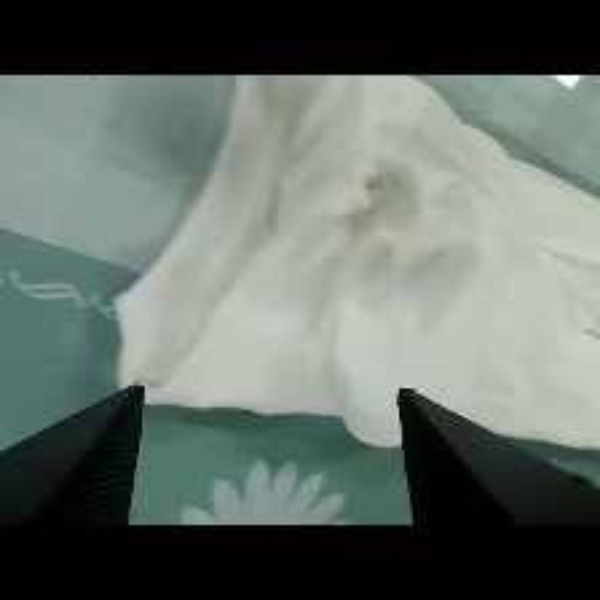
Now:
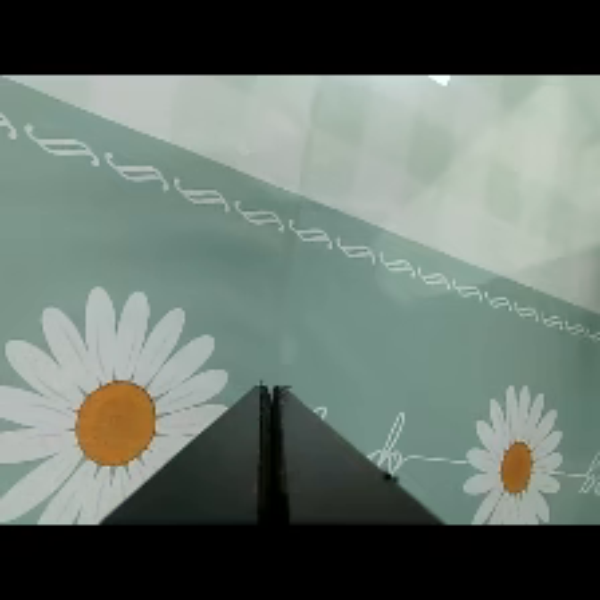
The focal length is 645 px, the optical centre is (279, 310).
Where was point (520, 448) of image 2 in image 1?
out of view
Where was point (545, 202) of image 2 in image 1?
out of view
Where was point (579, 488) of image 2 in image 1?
out of view
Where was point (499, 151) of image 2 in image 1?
out of view
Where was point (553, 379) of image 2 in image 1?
out of view
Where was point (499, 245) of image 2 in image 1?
out of view
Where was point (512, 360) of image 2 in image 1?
out of view
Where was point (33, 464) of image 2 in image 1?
out of view
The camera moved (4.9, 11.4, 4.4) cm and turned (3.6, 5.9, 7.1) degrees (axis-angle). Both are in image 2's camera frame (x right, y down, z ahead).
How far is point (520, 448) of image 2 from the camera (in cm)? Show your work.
Same point in image 1: out of view, so can't triangulate
Depth ≈ 47.0 cm
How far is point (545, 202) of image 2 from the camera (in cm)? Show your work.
Same point in image 1: out of view, so can't triangulate
Depth ≈ 48.1 cm
